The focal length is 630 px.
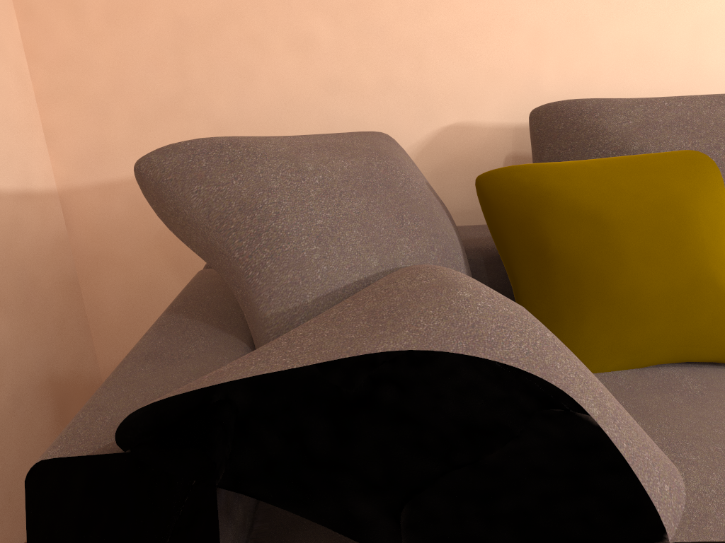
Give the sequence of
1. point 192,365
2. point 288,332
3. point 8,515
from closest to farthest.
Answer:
1. point 288,332
2. point 192,365
3. point 8,515

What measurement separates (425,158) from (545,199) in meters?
0.68

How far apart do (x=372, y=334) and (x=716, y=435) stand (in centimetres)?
66

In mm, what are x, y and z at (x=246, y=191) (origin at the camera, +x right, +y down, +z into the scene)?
(-217, -149, 1171)

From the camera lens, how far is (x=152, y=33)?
6.18 ft

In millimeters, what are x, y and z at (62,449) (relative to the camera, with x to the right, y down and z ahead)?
(-423, 251, 886)

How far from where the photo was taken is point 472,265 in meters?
1.61

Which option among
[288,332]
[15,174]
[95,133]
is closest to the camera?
[288,332]

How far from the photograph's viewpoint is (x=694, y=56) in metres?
1.84

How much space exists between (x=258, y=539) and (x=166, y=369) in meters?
0.33

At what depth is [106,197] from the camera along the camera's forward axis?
6.77 ft

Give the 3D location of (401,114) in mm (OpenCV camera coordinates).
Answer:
(121, -485, 1932)

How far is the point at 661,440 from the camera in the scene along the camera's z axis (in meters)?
1.08

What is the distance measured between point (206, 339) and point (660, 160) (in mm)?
1083

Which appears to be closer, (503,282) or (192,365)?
(192,365)

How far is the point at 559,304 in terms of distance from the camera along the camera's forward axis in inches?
53.1

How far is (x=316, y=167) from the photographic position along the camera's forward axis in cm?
126

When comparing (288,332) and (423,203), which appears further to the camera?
(423,203)

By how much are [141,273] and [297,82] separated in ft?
2.75

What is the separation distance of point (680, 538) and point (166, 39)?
1800 mm

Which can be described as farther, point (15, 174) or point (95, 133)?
point (95, 133)

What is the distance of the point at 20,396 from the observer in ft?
5.94

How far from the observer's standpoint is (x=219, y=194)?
1171 mm
